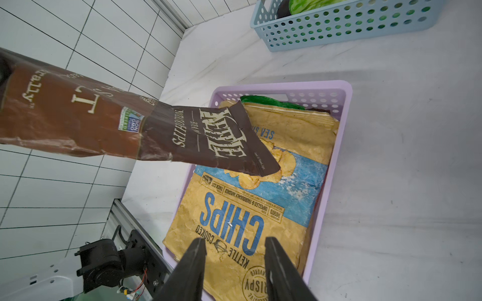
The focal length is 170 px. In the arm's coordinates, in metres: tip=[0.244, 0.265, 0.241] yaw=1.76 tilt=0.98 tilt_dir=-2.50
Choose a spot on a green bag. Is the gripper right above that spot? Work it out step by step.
Green bag: at (263, 100)
Where the gripper would land: (301, 234)
Offset right in the picture ≈ -0.036 m
Offset up in the picture ≈ 0.206 m
Picture right, in the arm's axes = (cos(yaw), sin(yaw)) = (cos(1.76), sin(1.76)) = (-0.188, 0.982)
Picture up, in the arm's axes = (-sin(yaw), cos(yaw)) = (-0.982, -0.188)
Move = offset right × picture right + offset up × picture up = -0.036 × (-0.188, 0.982) + 0.206 × (-0.982, -0.188) = (-0.196, -0.074) m
Target = tip + move = (0.244, 0.265) + (-0.196, -0.074) = (0.048, 0.191) m
Length of the move = √((-0.196)² + (-0.074)²) = 0.210 m
Lined up (within 0.02 m)? 0.210 ≥ 0.02, so no
